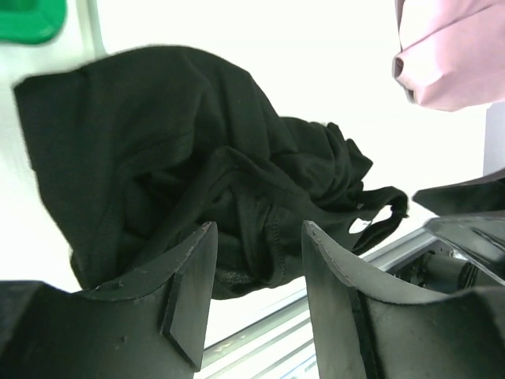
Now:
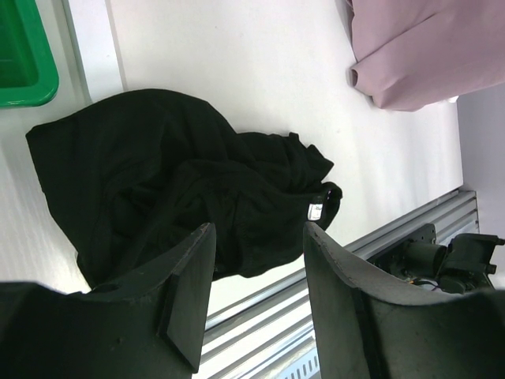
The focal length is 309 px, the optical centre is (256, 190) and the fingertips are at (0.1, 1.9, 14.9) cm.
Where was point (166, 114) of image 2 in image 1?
[204, 81]
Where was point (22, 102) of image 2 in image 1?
[11, 35]
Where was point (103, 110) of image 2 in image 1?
[124, 66]
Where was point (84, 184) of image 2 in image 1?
[91, 163]
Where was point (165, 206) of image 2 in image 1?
[194, 201]
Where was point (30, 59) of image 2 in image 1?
out of view
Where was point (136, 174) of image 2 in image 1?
[160, 155]
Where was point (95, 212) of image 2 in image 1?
[102, 202]
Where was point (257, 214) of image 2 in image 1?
[292, 217]
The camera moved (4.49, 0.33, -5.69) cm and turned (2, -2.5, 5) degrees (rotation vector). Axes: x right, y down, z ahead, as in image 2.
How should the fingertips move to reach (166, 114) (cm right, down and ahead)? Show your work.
In image 1: (204, 81)
Lens distortion: small
Corrected for the turn = (204, 81) rotated by (-2, 2.5, -5) degrees = (210, 98)
Shift in x = 210 - 166 = 44 px
Pixels from centre = 210 - 256 = -46 px
Depth = (focal length * move right - pixels from centre * move ahead) / shift = (309 * 4.49 - (-46) * (-5.69)) / 44 = (1387.41 - 261.74) / 44 = 1125.67 / 44 = 25.6 cm
Right of the camera = (x - centre x) * depth / focal length = (166 - 256) * 25.6 / 309 = -7.5 cm
Down from the camera = (y - centre y) * depth / focal length = (114 - 190) * 25.6 / 309 = -6.3 cm
From the fingertips = (right, down, depth) - fingertips = (-7.5, -6.3, 25.6) - (0.1, 1.9, 14.9) = (-7.6, -8.2, 10.7) cm
Between the fingers? no
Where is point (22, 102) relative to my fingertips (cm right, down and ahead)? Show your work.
In image 1: (11, 35)
Lens distortion: small
Corrected for the turn = (11, 35) rotated by (-2, 2.5, -5) degrees = (24, 73)
Shift in y = 73 - 102 = -29 px
Pixels from centre = 73 - 190 = -117 px
Depth = (focal length * move down - pixels from centre * move ahead) / shift = (309 * 0.33 - (-117) * (-5.69)) / (-29) = (101.97 - 665.73) / (-29) = -563.76 / (-29) = 19.4 cm
Right of the camera: about -14.9 cm
Down from the camera: about -5.6 cm
From the fingertips = (right, down, depth) - fingertips = (-14.9, -5.6, 19.4) - (0.1, 1.9, 14.9) = (-15.0, -7.5, 4.5) cm
Between the fingers? no
